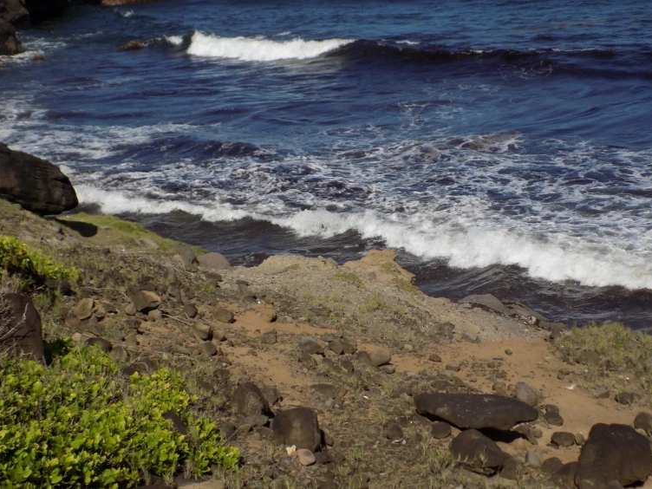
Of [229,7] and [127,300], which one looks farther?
[229,7]

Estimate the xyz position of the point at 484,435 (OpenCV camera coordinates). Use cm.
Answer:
(120, 145, 534)

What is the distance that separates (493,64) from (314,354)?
65.4 ft

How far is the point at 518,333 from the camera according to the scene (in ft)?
27.4

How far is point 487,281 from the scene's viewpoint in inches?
412

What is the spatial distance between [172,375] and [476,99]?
17057 millimetres

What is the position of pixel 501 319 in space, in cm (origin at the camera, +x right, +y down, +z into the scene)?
(218, 93, 874)

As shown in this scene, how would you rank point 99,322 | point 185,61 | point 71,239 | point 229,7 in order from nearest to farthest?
point 99,322 → point 71,239 → point 185,61 → point 229,7

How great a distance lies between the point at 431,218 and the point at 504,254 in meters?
1.73

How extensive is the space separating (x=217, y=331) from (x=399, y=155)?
1007 cm

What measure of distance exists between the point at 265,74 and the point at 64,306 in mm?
22209

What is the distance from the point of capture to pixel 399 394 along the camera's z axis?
605 centimetres

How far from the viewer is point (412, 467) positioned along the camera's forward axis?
5.03 metres

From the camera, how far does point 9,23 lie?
33.9 metres

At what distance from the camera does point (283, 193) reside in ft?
46.6

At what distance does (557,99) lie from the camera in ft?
65.1

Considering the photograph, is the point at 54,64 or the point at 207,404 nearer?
the point at 207,404

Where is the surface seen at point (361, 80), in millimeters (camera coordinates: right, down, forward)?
(1225, -5731, 24514)

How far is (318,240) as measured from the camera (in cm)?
1229

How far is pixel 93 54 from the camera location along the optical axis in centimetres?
3267

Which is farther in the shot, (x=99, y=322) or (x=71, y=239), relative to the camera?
(x=71, y=239)

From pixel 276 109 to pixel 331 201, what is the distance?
26.7 ft

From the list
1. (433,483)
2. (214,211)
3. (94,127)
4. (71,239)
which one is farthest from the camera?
(94,127)
